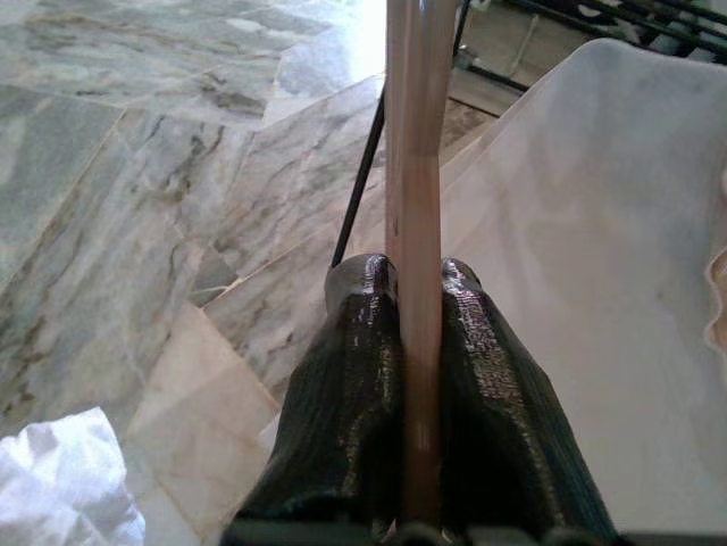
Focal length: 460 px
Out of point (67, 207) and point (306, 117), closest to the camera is point (67, 207).
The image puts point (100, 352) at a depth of 77.6 cm.
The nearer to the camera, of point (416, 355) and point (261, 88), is point (416, 355).
